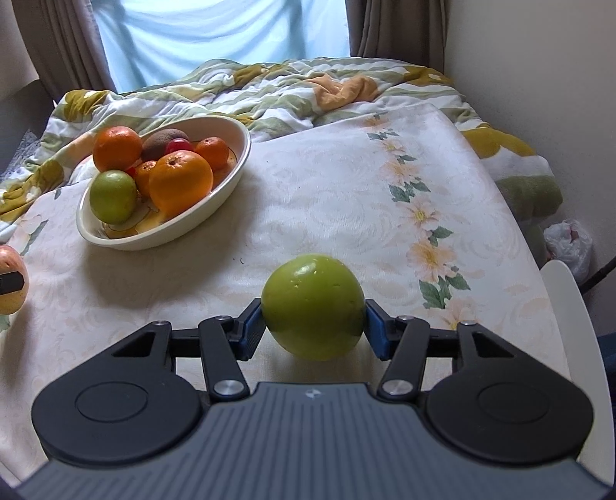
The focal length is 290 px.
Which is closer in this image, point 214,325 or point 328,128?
point 214,325

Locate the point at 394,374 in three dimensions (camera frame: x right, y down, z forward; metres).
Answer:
(0.020, 0.034, 0.063)

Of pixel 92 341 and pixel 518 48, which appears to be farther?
pixel 518 48

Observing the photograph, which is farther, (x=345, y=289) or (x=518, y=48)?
(x=518, y=48)

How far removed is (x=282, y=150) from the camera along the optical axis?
287 mm

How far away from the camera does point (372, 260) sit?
0.193 metres

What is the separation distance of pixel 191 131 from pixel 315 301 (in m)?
0.285

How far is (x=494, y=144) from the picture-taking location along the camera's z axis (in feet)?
1.330

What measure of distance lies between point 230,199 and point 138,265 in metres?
0.100

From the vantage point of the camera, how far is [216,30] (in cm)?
107.3

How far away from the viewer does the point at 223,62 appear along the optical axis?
3.397 feet

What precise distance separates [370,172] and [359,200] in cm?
3.8

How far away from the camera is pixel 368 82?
749 millimetres

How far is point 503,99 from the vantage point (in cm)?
68.5

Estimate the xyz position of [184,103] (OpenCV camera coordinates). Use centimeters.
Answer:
(-40.0, -42.4, 76.8)

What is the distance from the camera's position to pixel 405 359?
70 mm

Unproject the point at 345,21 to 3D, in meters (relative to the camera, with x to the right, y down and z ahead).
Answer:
(0.163, -1.054, 1.094)

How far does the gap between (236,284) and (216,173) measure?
12.5 cm

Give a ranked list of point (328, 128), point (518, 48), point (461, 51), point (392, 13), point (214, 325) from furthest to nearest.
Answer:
point (392, 13)
point (461, 51)
point (518, 48)
point (328, 128)
point (214, 325)

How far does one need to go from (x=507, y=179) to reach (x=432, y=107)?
0.194 metres

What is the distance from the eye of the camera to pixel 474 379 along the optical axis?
0.178 feet

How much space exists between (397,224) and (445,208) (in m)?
0.046

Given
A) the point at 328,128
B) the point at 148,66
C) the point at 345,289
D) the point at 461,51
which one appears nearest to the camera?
the point at 345,289
